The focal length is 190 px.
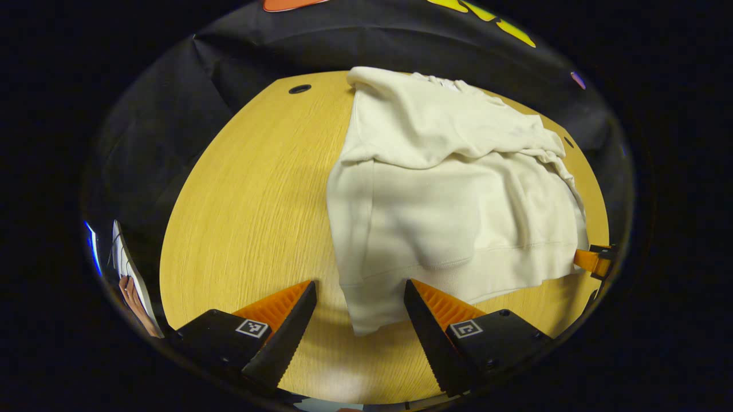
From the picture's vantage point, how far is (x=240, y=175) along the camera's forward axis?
0.649ft

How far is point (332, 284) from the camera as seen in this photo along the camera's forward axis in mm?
145

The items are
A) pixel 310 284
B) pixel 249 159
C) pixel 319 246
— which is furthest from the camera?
pixel 249 159

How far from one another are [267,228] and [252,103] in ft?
1.17

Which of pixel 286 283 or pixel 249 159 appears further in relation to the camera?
pixel 249 159

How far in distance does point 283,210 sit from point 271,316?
12.4 centimetres

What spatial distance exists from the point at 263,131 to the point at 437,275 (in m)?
0.32

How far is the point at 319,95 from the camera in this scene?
0.27m

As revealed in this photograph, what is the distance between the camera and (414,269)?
0.470 feet

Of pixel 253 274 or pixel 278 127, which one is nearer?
pixel 253 274

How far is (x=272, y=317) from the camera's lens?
7.5 cm

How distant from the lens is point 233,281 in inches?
5.56

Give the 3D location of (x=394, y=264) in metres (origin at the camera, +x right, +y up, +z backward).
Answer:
(0.024, -0.052, -0.145)

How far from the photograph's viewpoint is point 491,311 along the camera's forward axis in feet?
0.40

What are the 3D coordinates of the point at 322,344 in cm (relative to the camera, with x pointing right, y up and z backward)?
(-3.9, -14.0, -12.1)

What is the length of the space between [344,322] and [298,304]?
6.1 cm

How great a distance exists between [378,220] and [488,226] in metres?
0.11

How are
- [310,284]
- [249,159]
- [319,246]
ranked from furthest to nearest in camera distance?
[249,159] → [319,246] → [310,284]

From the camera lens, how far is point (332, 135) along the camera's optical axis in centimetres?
21.9

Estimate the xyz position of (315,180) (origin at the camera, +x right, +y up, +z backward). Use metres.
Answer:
(-0.054, 0.035, -0.189)

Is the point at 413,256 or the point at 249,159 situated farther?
the point at 249,159

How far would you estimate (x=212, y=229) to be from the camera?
0.544 ft

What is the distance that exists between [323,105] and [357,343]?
363mm
